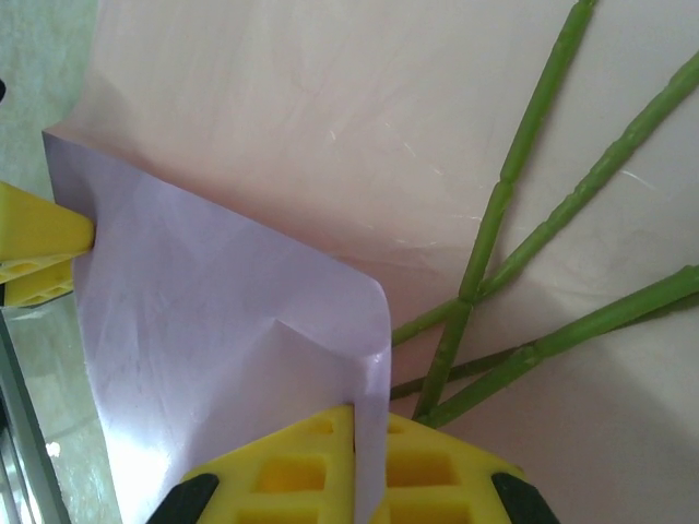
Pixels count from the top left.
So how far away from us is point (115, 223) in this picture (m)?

0.222 metres

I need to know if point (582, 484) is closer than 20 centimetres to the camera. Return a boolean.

True

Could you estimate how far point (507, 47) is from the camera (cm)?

12.6 centimetres

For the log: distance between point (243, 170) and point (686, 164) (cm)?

15.7 centimetres

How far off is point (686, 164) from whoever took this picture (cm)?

10.2 centimetres

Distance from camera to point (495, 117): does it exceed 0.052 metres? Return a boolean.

True

